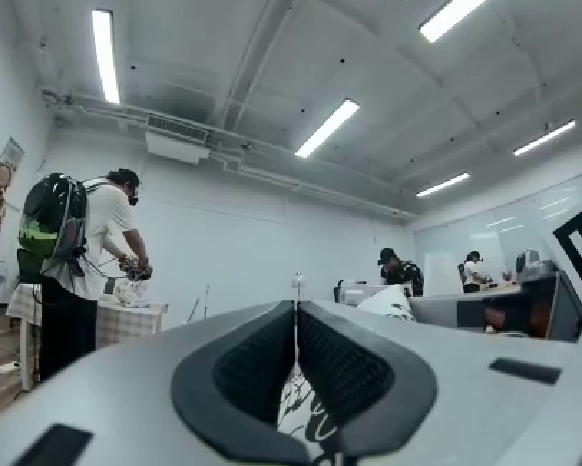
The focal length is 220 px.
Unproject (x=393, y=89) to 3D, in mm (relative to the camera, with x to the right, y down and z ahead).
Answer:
(1538, -2088, 2572)

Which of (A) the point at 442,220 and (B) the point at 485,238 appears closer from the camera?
(B) the point at 485,238

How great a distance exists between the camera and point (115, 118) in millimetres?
2358

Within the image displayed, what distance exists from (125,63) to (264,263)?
3.673m

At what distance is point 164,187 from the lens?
3.170 m

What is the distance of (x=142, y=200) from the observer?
9.785 ft

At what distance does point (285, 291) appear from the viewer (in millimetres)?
3884

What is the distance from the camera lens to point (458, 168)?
14.644ft

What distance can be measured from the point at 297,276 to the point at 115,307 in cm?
138.4

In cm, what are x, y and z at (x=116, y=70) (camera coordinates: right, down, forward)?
(-181.3, -156.8, 146.3)

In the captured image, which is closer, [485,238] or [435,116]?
[435,116]

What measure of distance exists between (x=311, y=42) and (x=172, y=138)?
2276 mm

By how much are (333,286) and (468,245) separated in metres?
3.305

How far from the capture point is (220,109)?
9.160 feet

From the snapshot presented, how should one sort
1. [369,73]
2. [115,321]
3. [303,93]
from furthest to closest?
1. [303,93]
2. [369,73]
3. [115,321]

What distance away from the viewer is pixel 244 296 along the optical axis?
3.548 metres

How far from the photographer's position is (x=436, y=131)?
3376 millimetres

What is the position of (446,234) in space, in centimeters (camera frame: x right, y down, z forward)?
(385.6, 14.6, 471.2)

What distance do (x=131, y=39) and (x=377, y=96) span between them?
135.96 inches

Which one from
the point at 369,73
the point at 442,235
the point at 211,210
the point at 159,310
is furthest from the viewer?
the point at 442,235

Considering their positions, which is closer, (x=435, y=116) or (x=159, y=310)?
(x=159, y=310)

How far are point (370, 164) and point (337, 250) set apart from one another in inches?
84.55

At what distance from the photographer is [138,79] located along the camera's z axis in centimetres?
214.4
